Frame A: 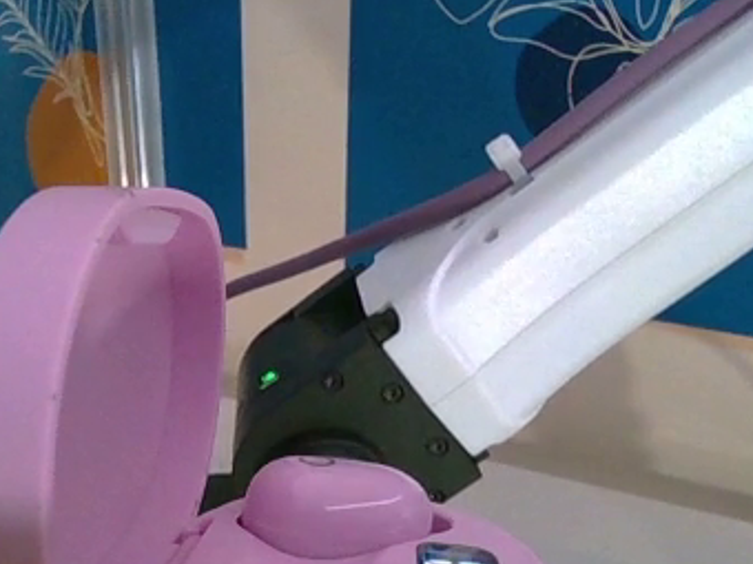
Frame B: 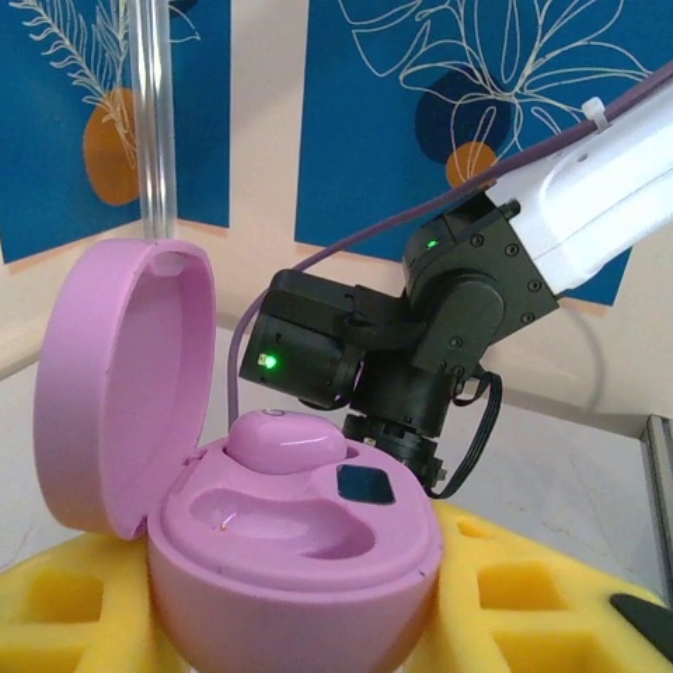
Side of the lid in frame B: left.
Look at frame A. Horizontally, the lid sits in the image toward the left.
